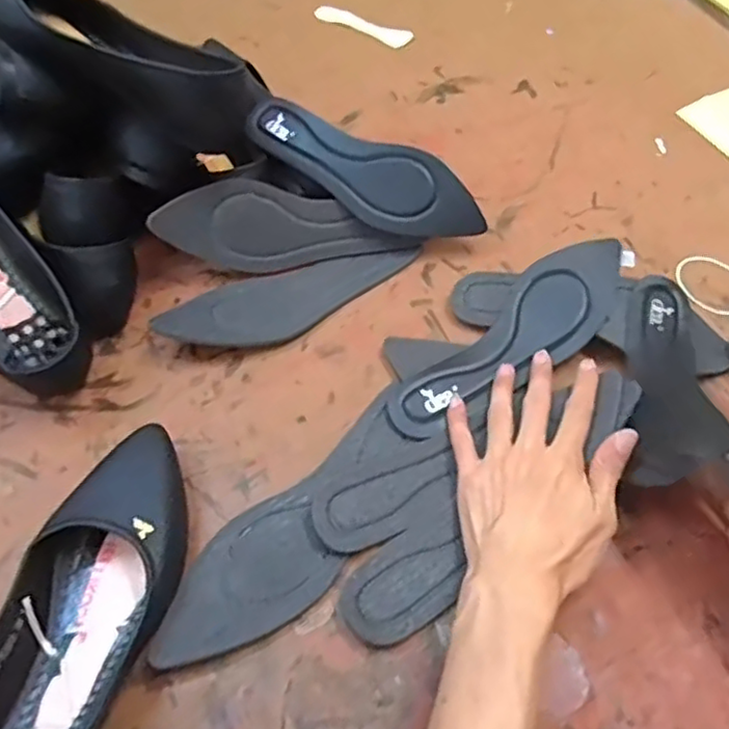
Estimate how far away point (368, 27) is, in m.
0.886
